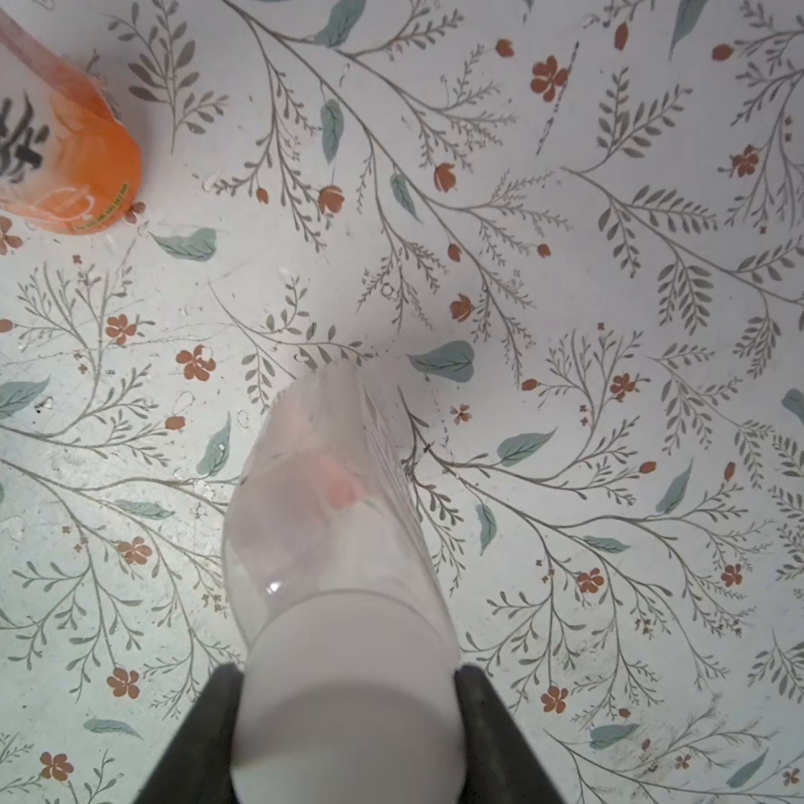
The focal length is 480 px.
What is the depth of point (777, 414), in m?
0.267
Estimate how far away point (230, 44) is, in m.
0.201
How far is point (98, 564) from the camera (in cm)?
24.6
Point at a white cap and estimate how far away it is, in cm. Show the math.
Pixel: (348, 761)
Edge pixels: (236, 724), (461, 724)
Span in pixels = 461 − 236 = 225 px
Real span ≈ 3.7 cm
Distance = focal length × real span ÷ span in pixels = 480 × 3.7 ÷ 225 = 7.9 cm
